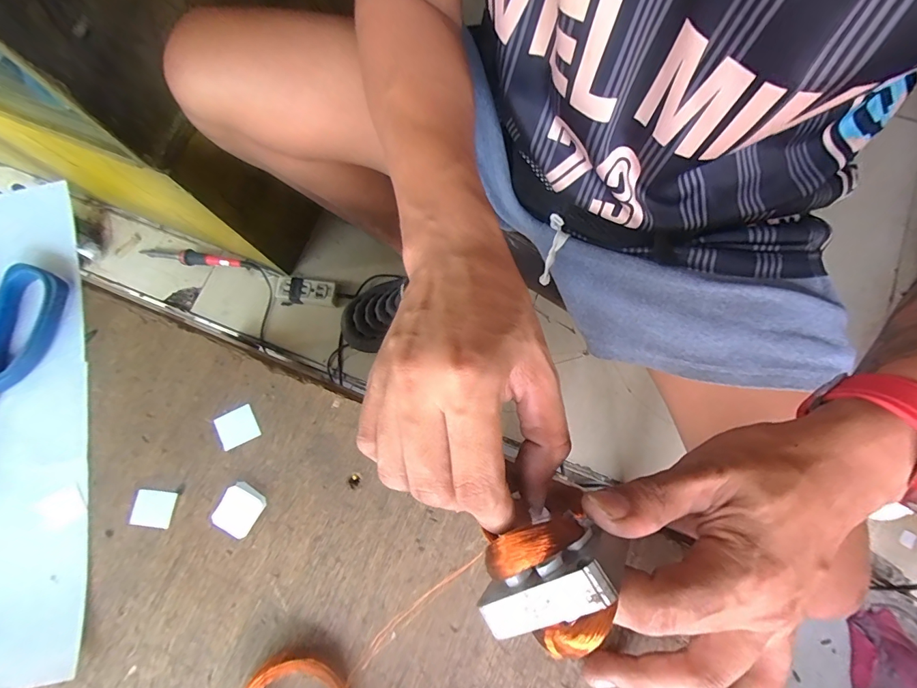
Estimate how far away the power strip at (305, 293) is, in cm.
75.1
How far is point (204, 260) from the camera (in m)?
0.754
